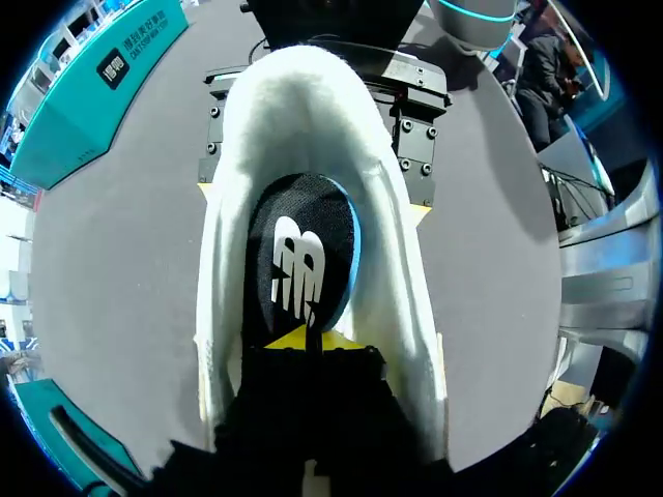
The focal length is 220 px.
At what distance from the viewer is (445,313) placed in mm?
150

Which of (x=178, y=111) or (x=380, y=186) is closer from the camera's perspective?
(x=380, y=186)

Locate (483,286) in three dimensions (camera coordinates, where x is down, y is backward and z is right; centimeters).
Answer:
(3.4, -15.5, 14.1)

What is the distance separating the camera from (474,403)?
13.7cm

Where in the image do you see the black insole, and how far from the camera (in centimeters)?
[301,238], 10.3 centimeters

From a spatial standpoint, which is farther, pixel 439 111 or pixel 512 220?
pixel 512 220

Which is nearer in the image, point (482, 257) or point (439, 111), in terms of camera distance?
point (439, 111)

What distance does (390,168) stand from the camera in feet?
0.209

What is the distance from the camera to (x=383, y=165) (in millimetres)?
64

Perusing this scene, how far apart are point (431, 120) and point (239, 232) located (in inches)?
4.26

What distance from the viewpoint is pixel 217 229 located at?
67 millimetres

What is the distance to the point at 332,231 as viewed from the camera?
10.1cm

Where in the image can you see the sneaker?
(404,300)

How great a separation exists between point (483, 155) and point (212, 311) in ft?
0.874

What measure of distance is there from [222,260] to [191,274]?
0.101 metres

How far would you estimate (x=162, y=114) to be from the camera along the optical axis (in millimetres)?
167

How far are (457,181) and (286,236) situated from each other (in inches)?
6.46

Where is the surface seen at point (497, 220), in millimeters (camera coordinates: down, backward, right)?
(-27, -166, 172)

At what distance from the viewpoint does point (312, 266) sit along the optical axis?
0.344 feet
